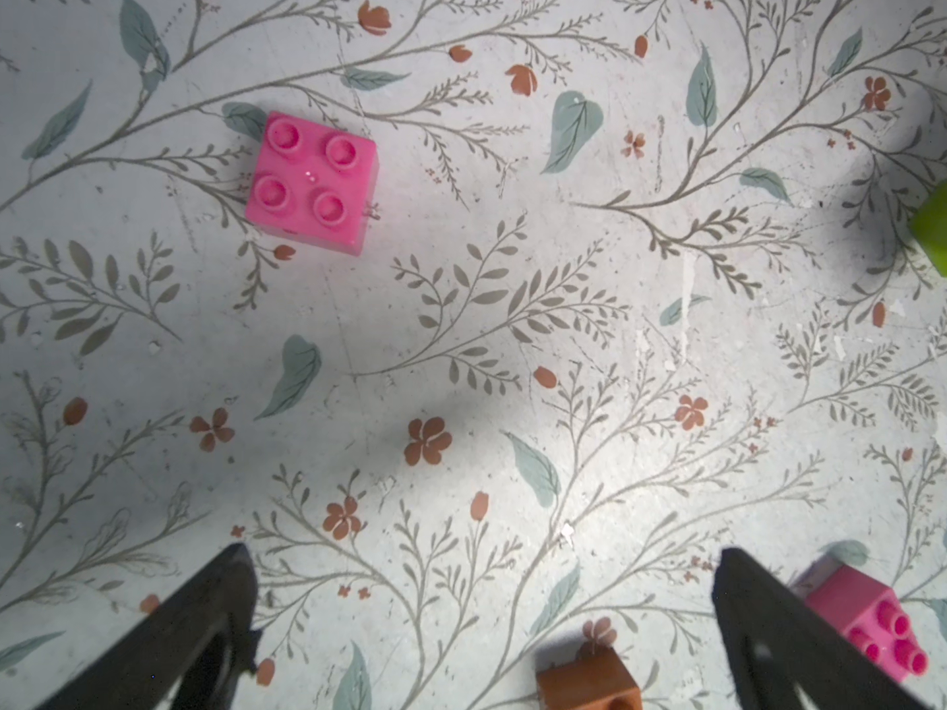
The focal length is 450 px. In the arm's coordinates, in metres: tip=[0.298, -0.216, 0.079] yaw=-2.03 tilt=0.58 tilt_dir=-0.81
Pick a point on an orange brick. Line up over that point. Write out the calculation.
Orange brick: pixel (587, 681)
Spot straight below the gripper: (460, 486)
Error right in the image ≈ 0.044 m
Error up in the image ≈ -0.063 m
Image right, in the arm's axes = (cos(yaw), sin(yaw)) = (cos(-2.03), sin(-2.03)) = (-0.443, -0.896)
Image up, in the arm's axes = (-sin(yaw), cos(yaw)) = (0.896, -0.443)
Move = error right · image right + error up · image up = 0.044 · (-0.443, -0.896) + (-0.063) · (0.896, -0.443) = (-0.076, -0.012) m
Goal = tip + move = (0.298, -0.216) + (-0.076, -0.012) = (0.222, -0.228) m
Distance to move = √((-0.076)² + (-0.012)²) = 0.077 m
Already lined up (within 0.02 m)? 0.077 ≥ 0.02, so no
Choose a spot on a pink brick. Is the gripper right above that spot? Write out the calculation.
Pink brick: pixel (865, 623)
Spot straight below the gripper: (460, 486)
Error right in the image ≈ 0.153 m
Error up in the image ≈ -0.053 m
Image right, in the arm's axes = (cos(yaw), sin(yaw)) = (cos(-2.03), sin(-2.03)) = (-0.443, -0.896)
Image up, in the arm's axes = (-sin(yaw), cos(yaw)) = (0.896, -0.443)
Move = error right · image right + error up · image up = 0.153 · (-0.443, -0.896) + (-0.053) · (0.896, -0.443) = (-0.115, -0.114) m
Goal = tip + move = (0.298, -0.216) + (-0.115, -0.114) = (0.183, -0.330) m
Distance to move = √((-0.115)² + (-0.114)²) = 0.162 m
Lined up (within 0.02 m)? 0.162 ≥ 0.02, so no
